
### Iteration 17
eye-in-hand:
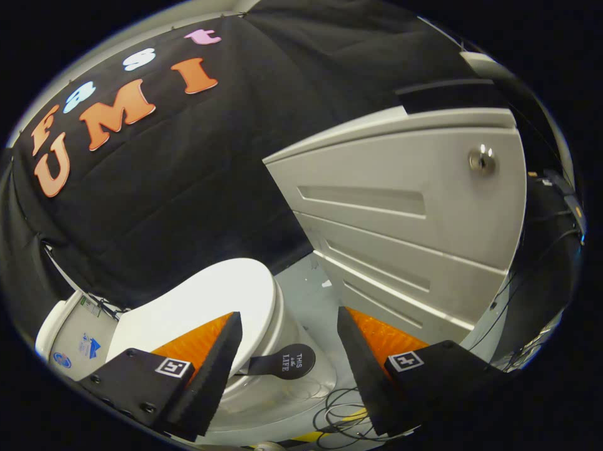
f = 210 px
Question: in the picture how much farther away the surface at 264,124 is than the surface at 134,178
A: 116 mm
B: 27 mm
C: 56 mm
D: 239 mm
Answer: D

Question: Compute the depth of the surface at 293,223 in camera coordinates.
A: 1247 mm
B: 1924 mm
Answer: A

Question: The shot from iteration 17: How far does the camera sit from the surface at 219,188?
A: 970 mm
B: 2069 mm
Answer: A


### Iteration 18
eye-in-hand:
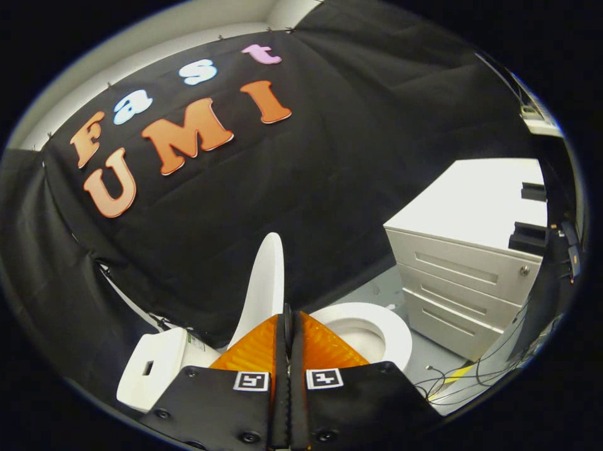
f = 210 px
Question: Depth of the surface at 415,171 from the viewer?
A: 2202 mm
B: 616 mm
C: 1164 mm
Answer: C

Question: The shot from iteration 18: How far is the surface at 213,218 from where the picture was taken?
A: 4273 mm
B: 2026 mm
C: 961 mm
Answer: C

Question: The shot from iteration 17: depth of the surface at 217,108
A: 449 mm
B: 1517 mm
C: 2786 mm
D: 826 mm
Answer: D


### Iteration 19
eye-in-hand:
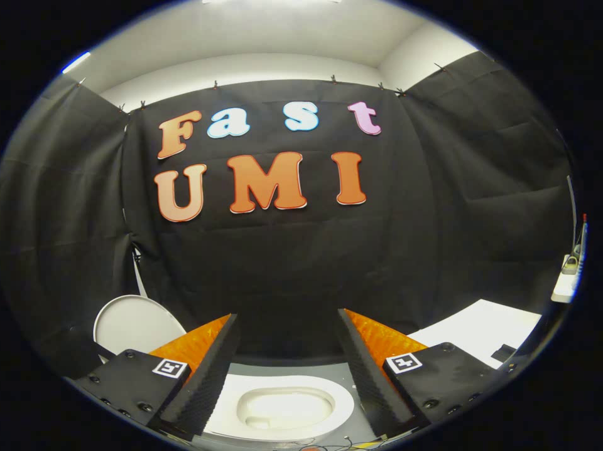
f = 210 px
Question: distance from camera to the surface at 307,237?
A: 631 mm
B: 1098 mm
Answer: B

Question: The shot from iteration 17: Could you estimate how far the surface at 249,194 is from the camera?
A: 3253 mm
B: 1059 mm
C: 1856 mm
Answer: B

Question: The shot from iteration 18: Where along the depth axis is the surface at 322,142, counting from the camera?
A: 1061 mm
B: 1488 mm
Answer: A

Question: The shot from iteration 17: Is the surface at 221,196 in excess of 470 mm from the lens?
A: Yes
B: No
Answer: A

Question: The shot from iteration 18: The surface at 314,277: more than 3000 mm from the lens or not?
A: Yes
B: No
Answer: B

